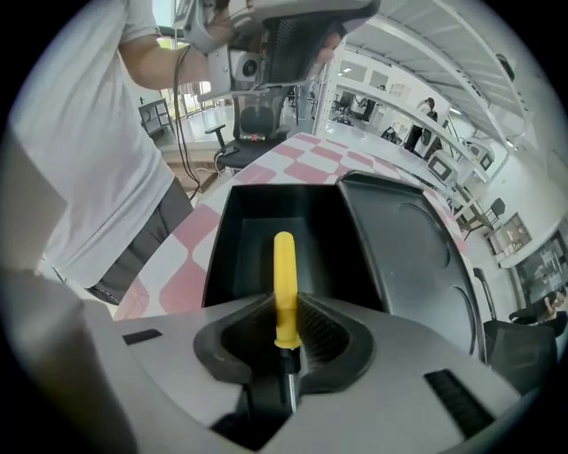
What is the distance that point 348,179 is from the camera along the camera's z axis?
138mm

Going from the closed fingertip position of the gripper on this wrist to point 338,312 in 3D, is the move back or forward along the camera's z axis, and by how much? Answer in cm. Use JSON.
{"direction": "back", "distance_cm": 3.8}

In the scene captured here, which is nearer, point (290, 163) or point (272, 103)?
point (290, 163)

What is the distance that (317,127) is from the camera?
2.703 feet

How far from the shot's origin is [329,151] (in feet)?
1.159

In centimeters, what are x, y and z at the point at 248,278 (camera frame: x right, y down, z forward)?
(-4.1, 5.7, 13.9)

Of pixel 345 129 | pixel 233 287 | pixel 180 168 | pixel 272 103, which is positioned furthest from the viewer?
pixel 180 168

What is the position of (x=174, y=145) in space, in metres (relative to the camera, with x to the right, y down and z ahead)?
(-1.672, -1.230, 1.486)

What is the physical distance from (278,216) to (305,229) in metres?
0.041

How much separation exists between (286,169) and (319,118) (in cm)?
85.1

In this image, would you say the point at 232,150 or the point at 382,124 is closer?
the point at 232,150

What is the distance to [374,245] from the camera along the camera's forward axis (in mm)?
97

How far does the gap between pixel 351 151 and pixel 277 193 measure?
38.5 centimetres

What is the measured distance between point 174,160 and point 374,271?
6.655 feet

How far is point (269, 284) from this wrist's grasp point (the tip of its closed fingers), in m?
0.034

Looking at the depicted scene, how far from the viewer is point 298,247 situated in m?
0.164

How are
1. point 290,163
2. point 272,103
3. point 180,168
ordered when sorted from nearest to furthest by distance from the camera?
point 290,163, point 272,103, point 180,168

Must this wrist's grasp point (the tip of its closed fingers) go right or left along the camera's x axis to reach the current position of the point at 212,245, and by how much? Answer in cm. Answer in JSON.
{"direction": "left", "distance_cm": 8.8}

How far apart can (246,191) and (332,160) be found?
0.274m

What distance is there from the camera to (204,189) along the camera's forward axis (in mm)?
1250

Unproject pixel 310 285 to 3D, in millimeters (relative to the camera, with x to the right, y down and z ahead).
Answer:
(27, 65, 139)

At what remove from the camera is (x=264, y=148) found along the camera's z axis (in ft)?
3.233

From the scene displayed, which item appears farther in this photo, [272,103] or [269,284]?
[272,103]

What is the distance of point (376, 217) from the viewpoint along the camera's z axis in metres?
0.114

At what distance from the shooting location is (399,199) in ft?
0.443

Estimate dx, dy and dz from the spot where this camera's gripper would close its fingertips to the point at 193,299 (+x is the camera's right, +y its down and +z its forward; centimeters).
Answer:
(-9.6, 2.7, 1.5)

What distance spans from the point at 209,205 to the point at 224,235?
4.49 inches
